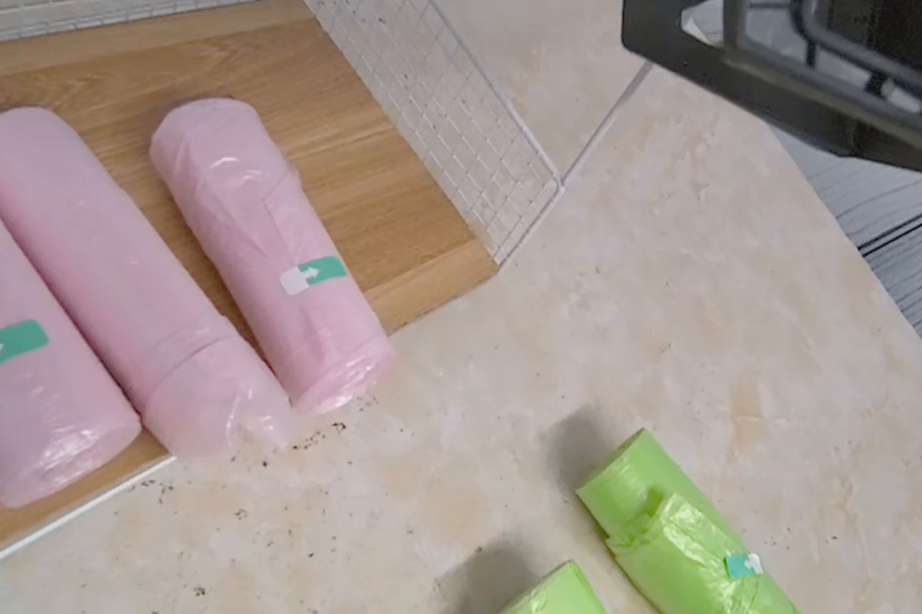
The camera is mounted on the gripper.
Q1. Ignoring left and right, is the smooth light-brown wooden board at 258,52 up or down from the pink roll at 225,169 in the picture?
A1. Up

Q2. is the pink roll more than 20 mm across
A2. Yes

